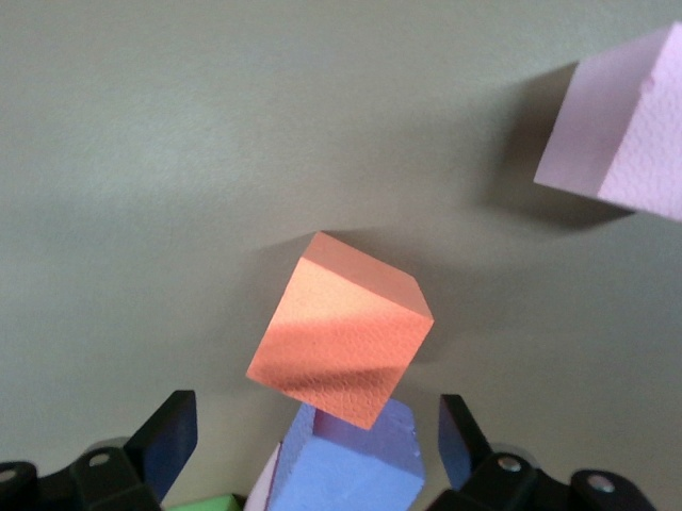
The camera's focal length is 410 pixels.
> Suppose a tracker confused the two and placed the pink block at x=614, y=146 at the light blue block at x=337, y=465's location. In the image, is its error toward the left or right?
left
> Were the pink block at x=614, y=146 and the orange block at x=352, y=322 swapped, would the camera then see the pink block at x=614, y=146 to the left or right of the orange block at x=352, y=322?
left
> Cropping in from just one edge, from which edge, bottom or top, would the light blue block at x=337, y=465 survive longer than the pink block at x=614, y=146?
top
